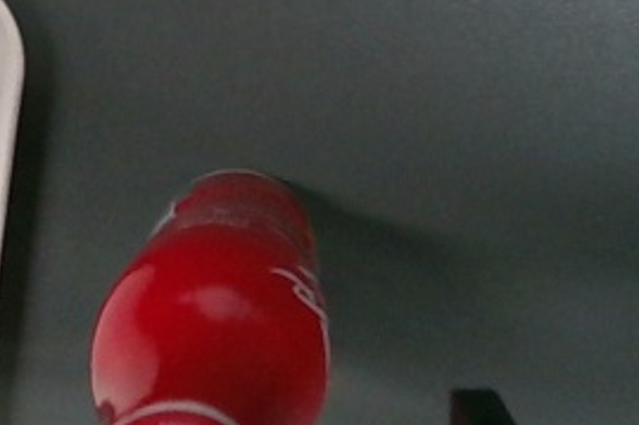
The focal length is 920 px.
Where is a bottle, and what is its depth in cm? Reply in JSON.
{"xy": [207, 354], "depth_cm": 16.1}
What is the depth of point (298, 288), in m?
0.19
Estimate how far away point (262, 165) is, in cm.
30.0
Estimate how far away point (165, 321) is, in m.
0.17
